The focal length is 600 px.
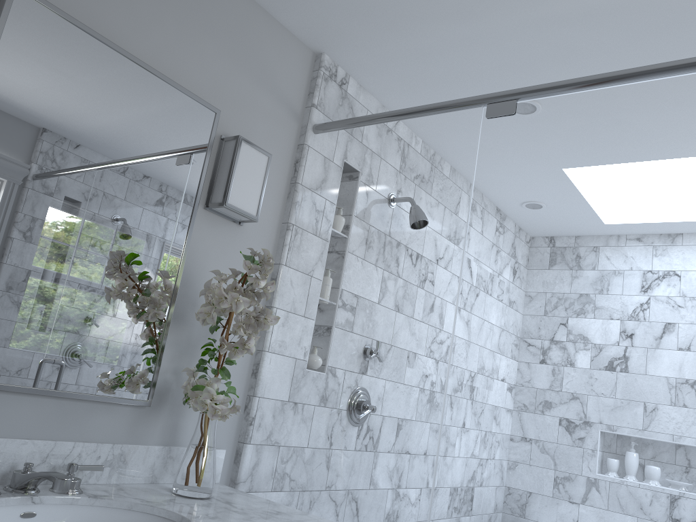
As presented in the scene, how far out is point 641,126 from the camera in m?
5.60

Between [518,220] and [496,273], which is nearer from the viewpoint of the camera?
[496,273]

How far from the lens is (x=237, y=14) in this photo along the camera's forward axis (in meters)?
2.11

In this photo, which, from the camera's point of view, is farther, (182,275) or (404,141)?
(404,141)

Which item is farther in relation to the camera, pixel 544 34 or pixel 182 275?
pixel 544 34

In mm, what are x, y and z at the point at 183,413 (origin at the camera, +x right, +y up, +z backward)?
(-526, -489, -1930)

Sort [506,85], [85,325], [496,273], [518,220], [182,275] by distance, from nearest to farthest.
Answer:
[85,325] < [182,275] < [506,85] < [496,273] < [518,220]

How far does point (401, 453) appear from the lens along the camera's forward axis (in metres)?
4.83

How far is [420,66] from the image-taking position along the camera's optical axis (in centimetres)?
241

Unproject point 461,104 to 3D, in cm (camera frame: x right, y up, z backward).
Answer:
(37, 52, -199)

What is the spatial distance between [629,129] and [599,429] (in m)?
2.77

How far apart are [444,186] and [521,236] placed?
3.55 ft

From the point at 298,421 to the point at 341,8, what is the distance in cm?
348

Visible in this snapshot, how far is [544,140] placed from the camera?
6041 mm

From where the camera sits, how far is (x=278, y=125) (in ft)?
7.47

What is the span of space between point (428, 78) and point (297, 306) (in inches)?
131

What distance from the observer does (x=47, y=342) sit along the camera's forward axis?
1555 millimetres

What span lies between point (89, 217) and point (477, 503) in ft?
14.5

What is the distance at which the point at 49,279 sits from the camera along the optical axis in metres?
1.56

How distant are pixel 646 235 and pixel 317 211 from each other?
3404 millimetres

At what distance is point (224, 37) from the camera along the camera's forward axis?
81.3 inches

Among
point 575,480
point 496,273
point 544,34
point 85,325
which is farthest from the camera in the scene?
point 496,273

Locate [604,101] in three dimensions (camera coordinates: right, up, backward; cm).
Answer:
(242, 150, -569)
